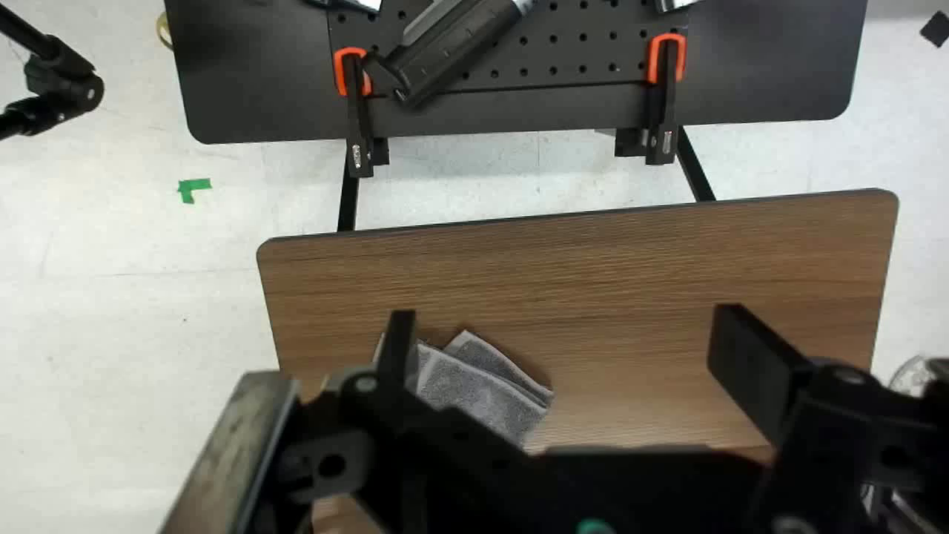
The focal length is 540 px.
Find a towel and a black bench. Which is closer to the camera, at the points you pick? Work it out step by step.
Towel: at (474, 389), depth: about 58.5 cm
Black bench: at (274, 96), depth: about 49.7 cm
Depths: 49.7 < 58.5
Closer: black bench
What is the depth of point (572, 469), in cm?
8.6
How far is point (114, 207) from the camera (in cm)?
121.9
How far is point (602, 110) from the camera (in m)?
0.50
